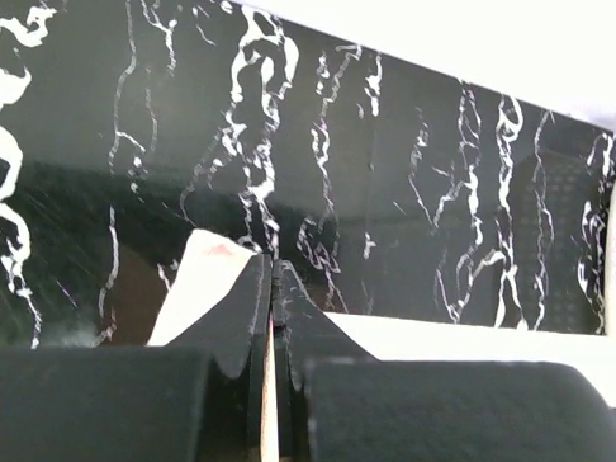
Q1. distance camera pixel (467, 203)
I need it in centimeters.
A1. 36.9 cm

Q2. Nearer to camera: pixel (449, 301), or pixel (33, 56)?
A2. pixel (33, 56)

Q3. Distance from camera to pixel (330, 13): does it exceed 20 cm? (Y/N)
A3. Y

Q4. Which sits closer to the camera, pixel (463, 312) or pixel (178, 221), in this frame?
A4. pixel (178, 221)

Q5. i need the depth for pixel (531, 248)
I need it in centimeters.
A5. 40.2 cm

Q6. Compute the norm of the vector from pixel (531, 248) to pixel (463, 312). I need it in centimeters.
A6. 8.9 cm

